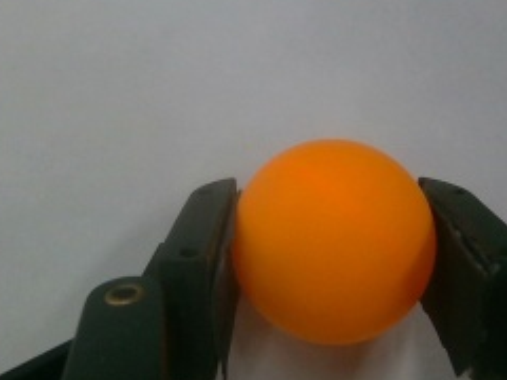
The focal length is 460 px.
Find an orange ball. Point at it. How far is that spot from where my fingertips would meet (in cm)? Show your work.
Where the fingertips would meet: pixel (320, 218), depth ≈ 11.4 cm
Orange ball: pixel (334, 235), depth ≈ 6.7 cm
Forward = object depth - fingertip depth = 6.7 - 11.4 = -4.7 cm
Right of the fingertips ≈ -0.2 cm
Down from the fingertips ≈ 0.0 cm
Straight-line distance = √(forward² + right² + down²) = √((-4.7)² + (-0.2)² + 0.0²) = 4.7 cm
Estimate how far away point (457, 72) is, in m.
0.157
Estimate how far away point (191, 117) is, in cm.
13.3
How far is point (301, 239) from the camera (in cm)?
6.8
